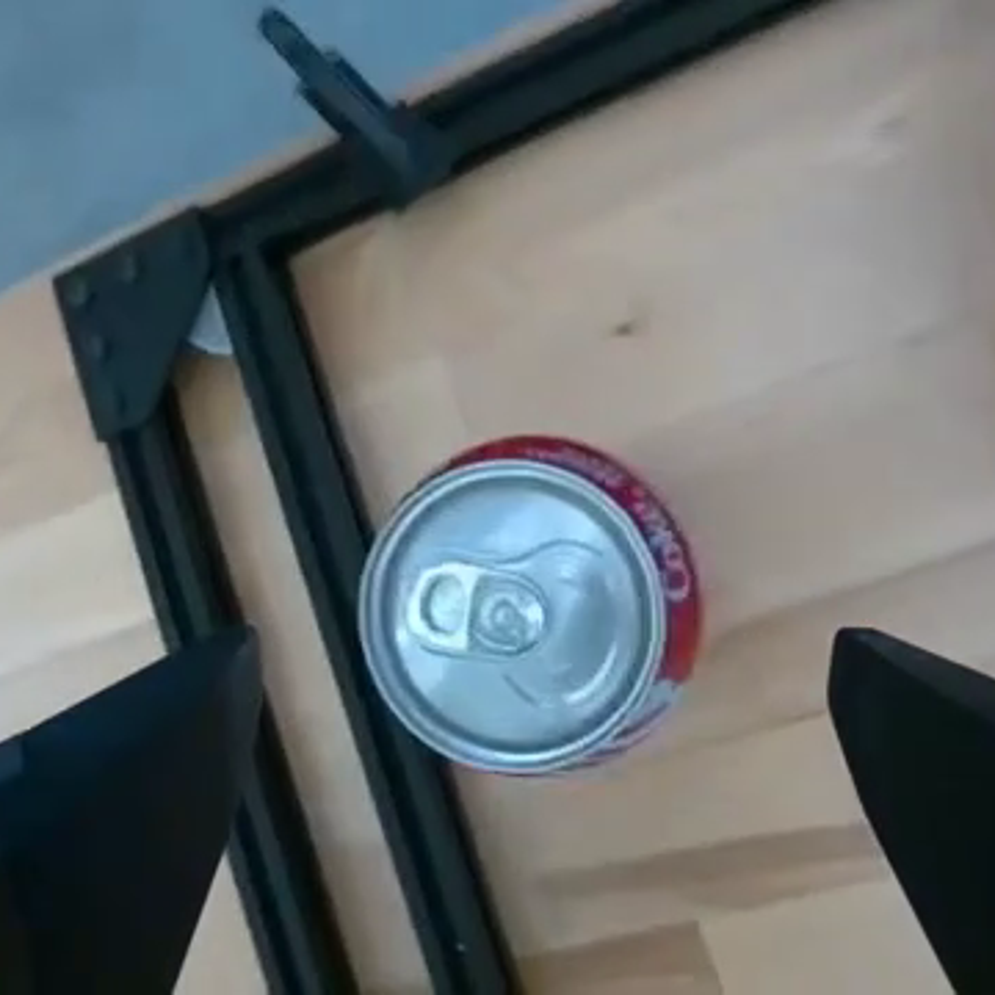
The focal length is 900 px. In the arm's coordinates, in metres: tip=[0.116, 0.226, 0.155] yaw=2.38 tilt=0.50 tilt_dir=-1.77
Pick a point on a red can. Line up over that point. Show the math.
Red can: pixel (529, 603)
Spot straight below the gripper: (597, 634)
Offset right in the picture ≈ -0.012 m
Offset up in the picture ≈ 0.005 m
Picture right, in the arm's axes = (cos(yaw), sin(yaw)) = (cos(2.38), sin(2.38)) = (-0.724, 0.690)
Picture up, in the arm's axes = (-sin(yaw), cos(yaw)) = (-0.690, -0.724)
Move = offset right · picture right + offset up · picture up = -0.012 · (-0.724, 0.690) + 0.005 · (-0.690, -0.724) = (0.005, -0.012) m
Target = tip + move = (0.116, 0.226) + (0.005, -0.012) = (0.121, 0.214) m
Length of the move = √(0.005² + (-0.012)²) = 0.013 m
Lined up before moving (within 0.02 m)? 0.013 < 0.02, so yes
